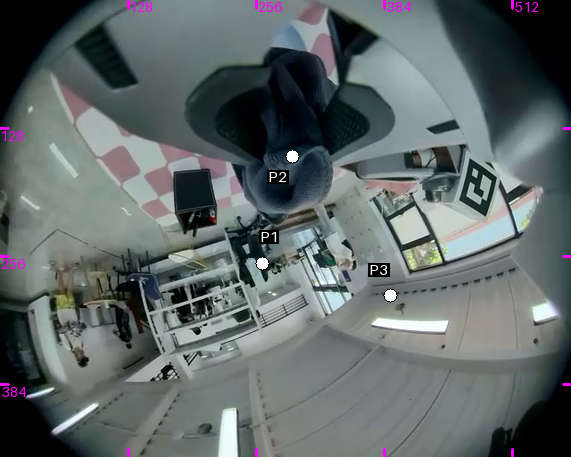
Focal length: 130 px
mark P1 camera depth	2.0 meters.
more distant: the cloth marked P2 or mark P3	Mark P3.
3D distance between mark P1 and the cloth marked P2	2.0 meters.
